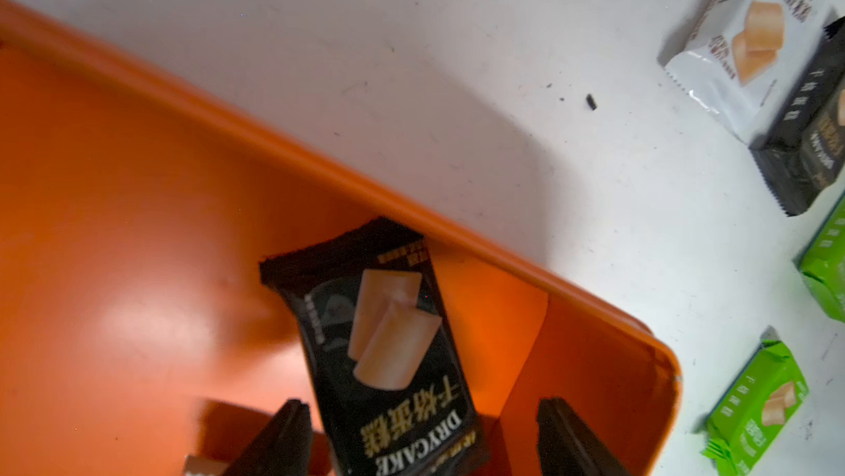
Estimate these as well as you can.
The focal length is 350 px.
how far up or down should you move the gripper, in its own frame, to line up on the black packet located at (406,432)?

down 1.4 cm

At what distance from the camera does the green packet located at (764,397) appear?
(1) 20.5 cm
(2) 6.0 cm
(3) 11.1 cm
(4) 37.7 cm

(1) 20.5 cm

Relative to where the hand is now, is the green packet located at (764,397) left or right?
(1) right
(2) left

(1) right

Tell me the distance from the viewpoint to the black packet located at (406,432).
(1) 5.9 cm
(2) 1.9 cm
(3) 10.5 cm
(4) 3.4 cm

(3) 10.5 cm

how far left-right is the black packet located at (406,432) relative to the hand

left 0.6 cm

